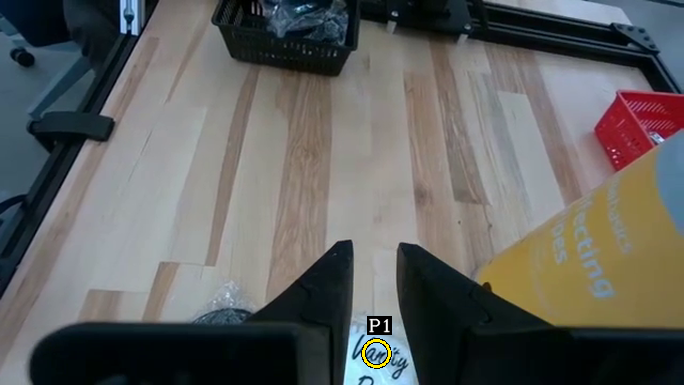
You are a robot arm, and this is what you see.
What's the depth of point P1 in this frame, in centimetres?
~24.8 cm
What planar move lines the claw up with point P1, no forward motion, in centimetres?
right: 1.4 cm, down: 13.9 cm
